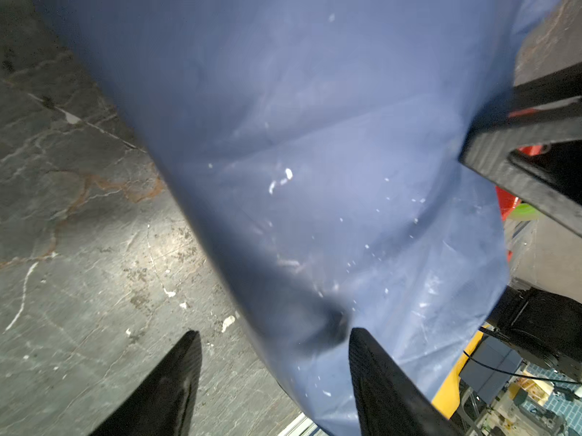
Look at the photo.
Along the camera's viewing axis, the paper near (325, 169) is 6 cm out.
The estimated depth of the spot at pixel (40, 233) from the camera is 9 cm.
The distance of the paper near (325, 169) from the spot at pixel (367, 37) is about 3 cm.
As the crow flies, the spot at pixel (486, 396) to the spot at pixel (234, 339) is 87 cm.
